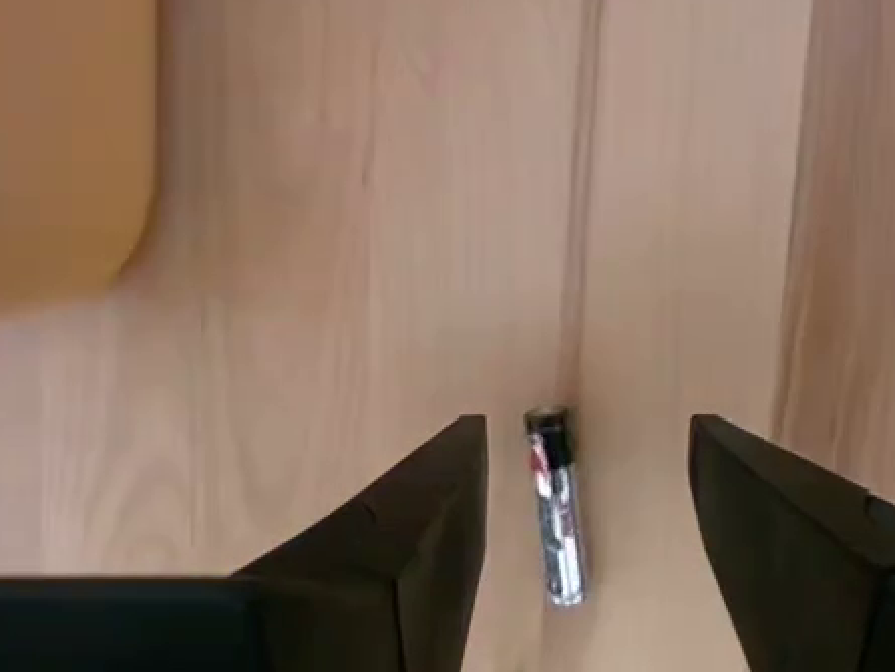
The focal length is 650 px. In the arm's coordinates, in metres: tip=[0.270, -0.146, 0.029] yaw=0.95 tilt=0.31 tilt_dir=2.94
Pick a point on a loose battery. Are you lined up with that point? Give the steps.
Loose battery: at (556, 510)
Where the gripper would land: (596, 411)
Error right in the image ≈ -0.008 m
Error up in the image ≈ -0.023 m
Image right, in the arm's axes = (cos(yaw), sin(yaw)) = (cos(0.95), sin(0.95)) = (0.582, 0.813)
Image up, in the arm's axes = (-sin(yaw), cos(yaw)) = (-0.813, 0.582)
Move = error right × image right + error up × image up = -0.008 × (0.582, 0.813) + (-0.023) × (-0.813, 0.582) = (0.014, -0.020) m
Goal = tip + move = (0.270, -0.146) + (0.014, -0.020) = (0.284, -0.166) m
Length of the move = √(0.014² + (-0.020)²) = 0.024 m
Lined up (within 0.02 m)? 0.024 ≥ 0.02, so no
